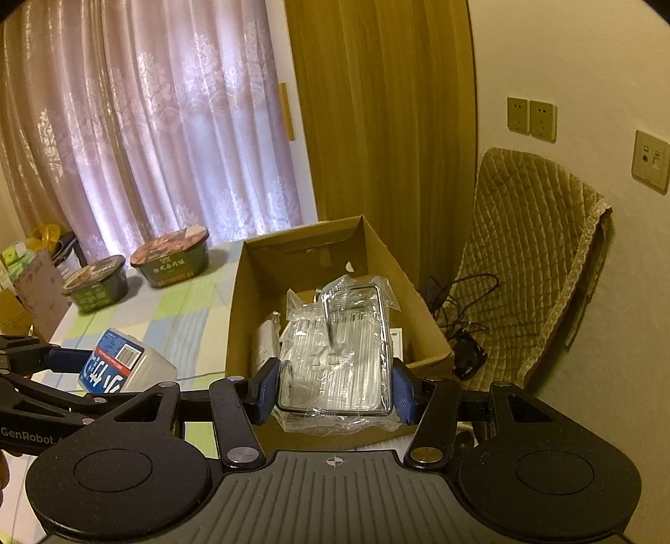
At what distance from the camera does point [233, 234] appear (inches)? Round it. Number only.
66
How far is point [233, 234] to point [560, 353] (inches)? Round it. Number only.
64
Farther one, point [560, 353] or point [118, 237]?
point [118, 237]
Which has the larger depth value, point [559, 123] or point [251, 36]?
point [251, 36]
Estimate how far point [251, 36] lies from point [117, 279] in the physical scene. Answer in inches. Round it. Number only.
50
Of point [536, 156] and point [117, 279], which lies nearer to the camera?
point [536, 156]
